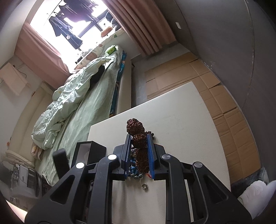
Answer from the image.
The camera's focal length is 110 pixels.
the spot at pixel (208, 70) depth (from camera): 76.8 cm.
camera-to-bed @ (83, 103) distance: 69.4 cm.
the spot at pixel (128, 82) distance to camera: 109.4 cm.
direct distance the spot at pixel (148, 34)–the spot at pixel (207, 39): 94.9 cm.
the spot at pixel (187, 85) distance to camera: 27.1 cm.
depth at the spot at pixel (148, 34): 120.2 cm.
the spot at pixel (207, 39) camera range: 52.0 cm.
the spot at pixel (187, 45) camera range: 104.2 cm.
